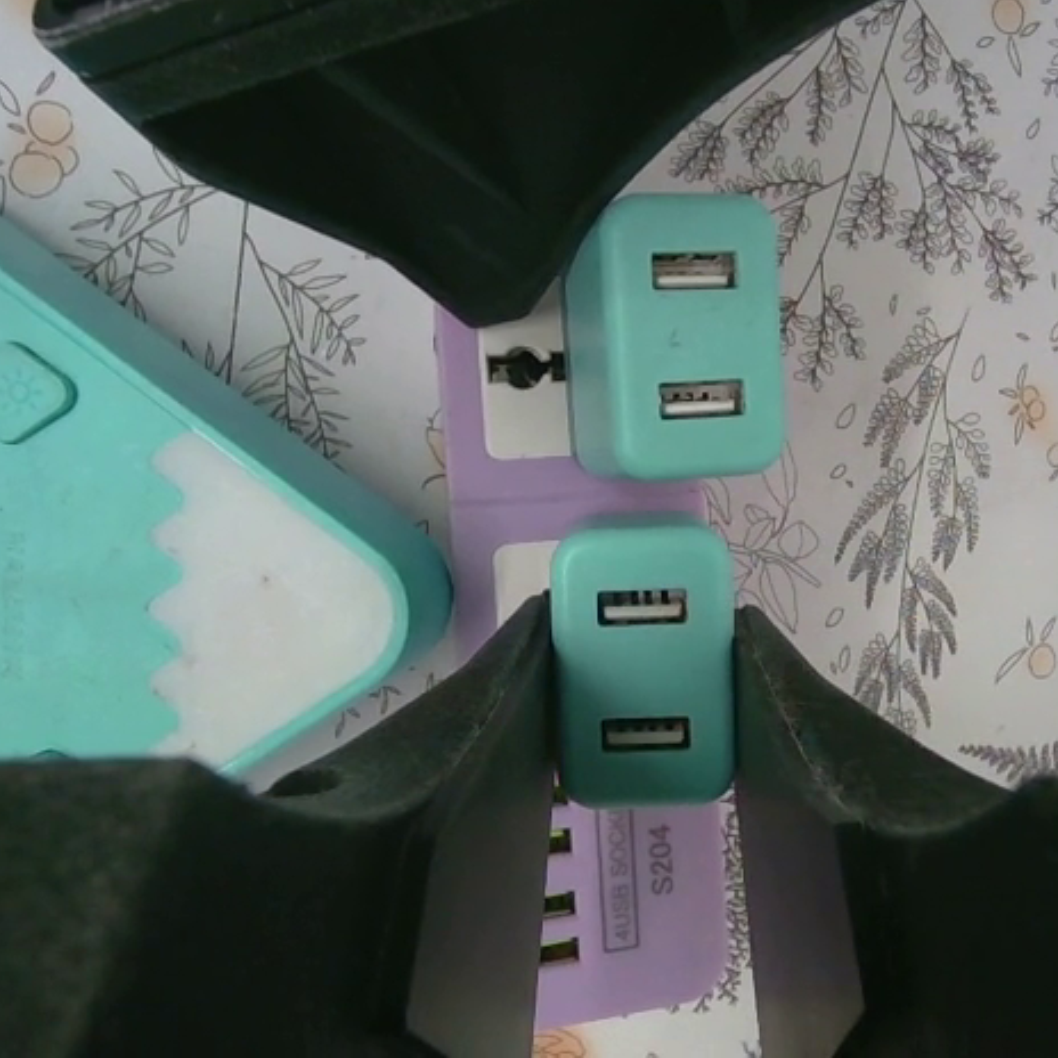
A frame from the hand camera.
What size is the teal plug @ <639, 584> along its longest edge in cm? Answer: Around 4.1cm, longest side.
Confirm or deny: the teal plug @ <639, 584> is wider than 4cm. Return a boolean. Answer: false
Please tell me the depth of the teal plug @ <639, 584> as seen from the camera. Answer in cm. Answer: It's about 12.6cm away.
